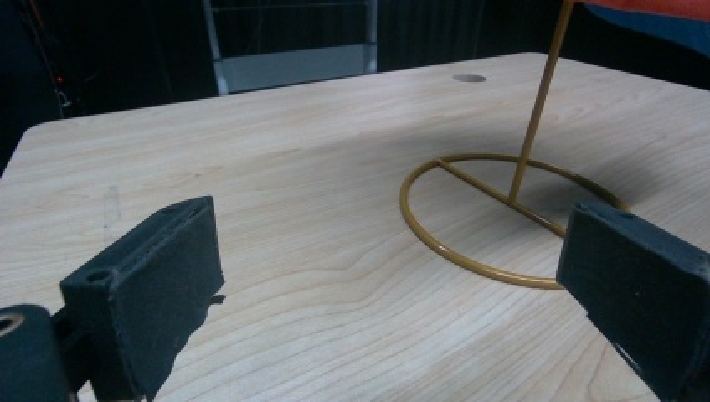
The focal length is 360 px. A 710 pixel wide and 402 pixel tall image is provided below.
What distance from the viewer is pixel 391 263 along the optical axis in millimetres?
215

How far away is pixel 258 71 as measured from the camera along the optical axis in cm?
170.0

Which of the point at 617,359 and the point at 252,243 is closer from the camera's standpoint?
the point at 617,359

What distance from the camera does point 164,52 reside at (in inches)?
55.14

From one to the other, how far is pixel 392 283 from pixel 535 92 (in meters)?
0.413

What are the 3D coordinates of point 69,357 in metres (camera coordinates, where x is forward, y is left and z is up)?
(0.055, 0.044, -0.024)

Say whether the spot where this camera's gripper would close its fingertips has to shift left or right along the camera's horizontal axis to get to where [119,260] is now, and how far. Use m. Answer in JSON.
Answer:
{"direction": "left", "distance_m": 0.051}

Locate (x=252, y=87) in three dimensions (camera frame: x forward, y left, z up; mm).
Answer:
(1729, 492, 541)

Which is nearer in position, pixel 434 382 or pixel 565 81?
pixel 434 382

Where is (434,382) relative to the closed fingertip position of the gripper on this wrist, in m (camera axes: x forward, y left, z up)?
(0.041, -0.024, -0.070)

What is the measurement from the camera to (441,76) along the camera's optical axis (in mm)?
559

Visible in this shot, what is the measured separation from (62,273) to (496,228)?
26.5 centimetres

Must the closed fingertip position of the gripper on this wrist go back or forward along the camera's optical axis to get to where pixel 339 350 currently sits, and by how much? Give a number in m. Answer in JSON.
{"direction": "forward", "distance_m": 0.053}

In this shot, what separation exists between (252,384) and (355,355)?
46 mm

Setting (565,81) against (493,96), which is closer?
(493,96)

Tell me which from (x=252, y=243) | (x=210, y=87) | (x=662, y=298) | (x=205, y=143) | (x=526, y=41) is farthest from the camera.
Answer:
(x=210, y=87)

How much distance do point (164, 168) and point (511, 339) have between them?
0.293 metres

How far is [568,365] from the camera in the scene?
160mm

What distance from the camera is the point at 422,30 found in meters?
2.426

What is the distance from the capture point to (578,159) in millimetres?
326

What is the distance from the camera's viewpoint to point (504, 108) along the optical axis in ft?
1.445

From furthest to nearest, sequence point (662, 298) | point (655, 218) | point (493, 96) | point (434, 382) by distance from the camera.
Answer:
point (493, 96), point (655, 218), point (434, 382), point (662, 298)

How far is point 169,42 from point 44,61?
48.2 cm

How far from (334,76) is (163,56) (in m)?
0.810

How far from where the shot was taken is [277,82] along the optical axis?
1.776m

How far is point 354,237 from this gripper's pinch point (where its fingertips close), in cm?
12.3

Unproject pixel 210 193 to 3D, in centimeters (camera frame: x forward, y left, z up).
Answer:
(27.9, 11.2, 0.6)
